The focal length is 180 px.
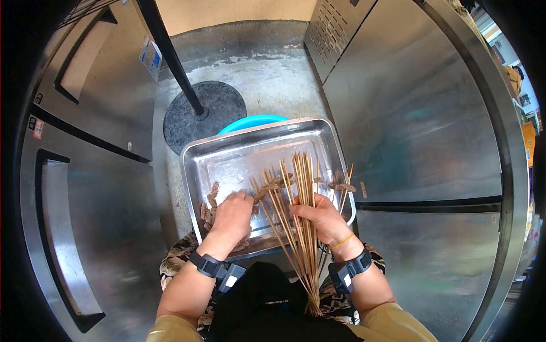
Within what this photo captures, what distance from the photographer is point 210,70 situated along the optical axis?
2.636 feet

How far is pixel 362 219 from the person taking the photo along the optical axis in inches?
26.80

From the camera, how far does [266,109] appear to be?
0.820 m

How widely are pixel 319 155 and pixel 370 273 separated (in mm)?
319

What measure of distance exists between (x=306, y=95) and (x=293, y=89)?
0.272ft

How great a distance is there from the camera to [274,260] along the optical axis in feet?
2.222

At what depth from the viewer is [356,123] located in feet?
1.886

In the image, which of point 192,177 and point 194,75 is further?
point 194,75

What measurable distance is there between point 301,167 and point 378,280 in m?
0.266

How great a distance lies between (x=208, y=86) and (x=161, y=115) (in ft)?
0.940

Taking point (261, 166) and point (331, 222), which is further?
point (261, 166)

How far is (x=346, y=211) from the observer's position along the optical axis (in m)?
0.429

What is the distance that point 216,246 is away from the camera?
27.1 centimetres

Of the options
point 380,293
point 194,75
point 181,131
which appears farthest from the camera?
point 194,75

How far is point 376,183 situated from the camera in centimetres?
52.8

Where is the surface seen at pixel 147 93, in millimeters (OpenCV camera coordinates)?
(-537, -331, 498)

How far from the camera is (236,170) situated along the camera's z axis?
1.388 ft

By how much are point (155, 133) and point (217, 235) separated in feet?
2.375

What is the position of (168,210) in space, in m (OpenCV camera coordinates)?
(-0.503, 0.158, 0.666)

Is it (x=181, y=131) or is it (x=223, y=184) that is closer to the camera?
(x=223, y=184)

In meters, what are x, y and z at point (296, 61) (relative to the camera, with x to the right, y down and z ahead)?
(0.101, -0.698, 0.906)

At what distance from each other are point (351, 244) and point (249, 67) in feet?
3.180

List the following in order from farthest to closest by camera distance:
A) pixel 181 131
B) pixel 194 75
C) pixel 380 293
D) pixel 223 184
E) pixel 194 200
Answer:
1. pixel 194 75
2. pixel 181 131
3. pixel 223 184
4. pixel 194 200
5. pixel 380 293
